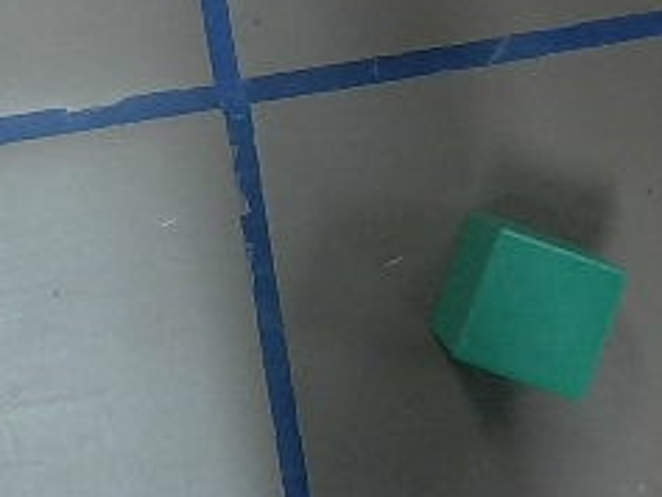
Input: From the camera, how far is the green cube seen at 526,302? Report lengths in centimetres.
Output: 44.6 centimetres
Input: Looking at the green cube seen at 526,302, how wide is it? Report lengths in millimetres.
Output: 63 millimetres
